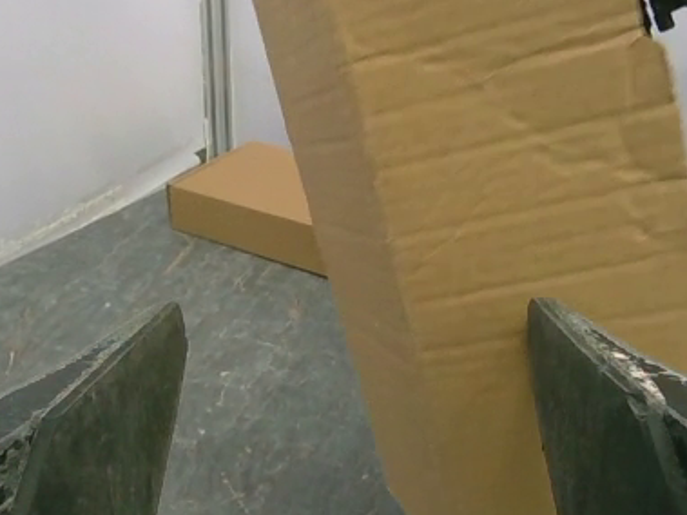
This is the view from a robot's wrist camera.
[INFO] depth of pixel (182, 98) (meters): 1.055
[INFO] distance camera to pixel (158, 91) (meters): 1.005
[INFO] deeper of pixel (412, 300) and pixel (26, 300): pixel (26, 300)
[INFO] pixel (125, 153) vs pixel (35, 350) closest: pixel (35, 350)
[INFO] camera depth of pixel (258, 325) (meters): 0.749
